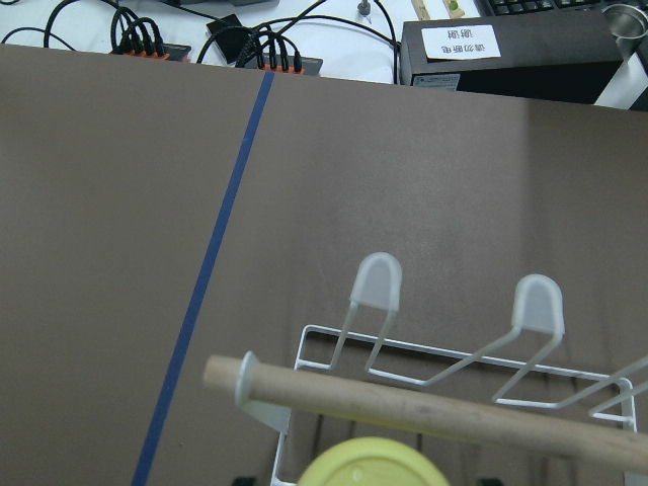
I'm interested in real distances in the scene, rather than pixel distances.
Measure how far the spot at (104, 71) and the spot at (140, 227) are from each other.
around 18.9 centimetres
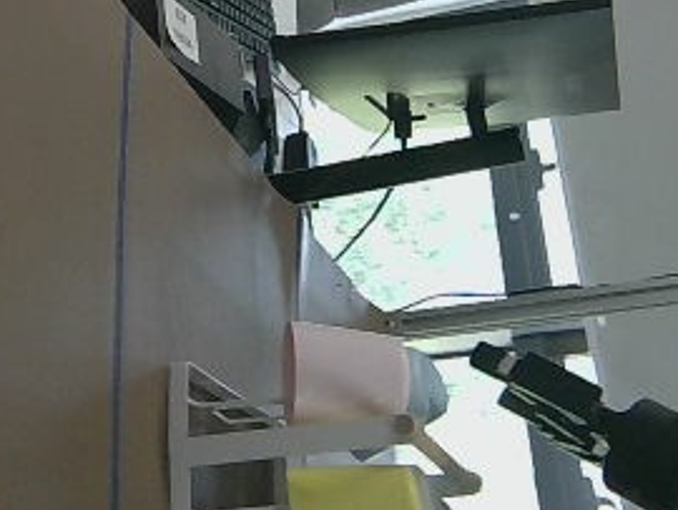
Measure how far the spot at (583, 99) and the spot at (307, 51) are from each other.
around 40.9 centimetres
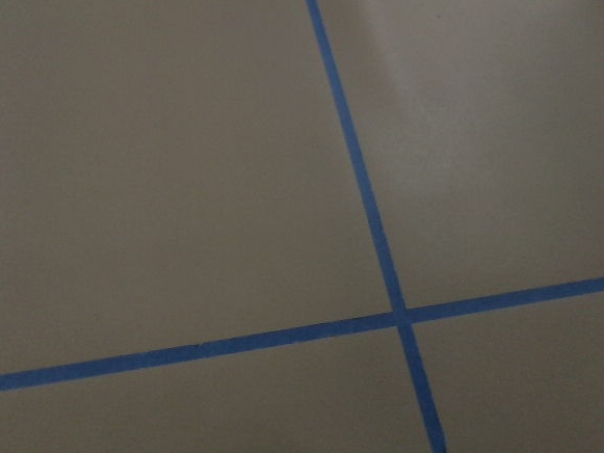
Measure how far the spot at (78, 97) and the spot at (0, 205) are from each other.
around 10.7 centimetres
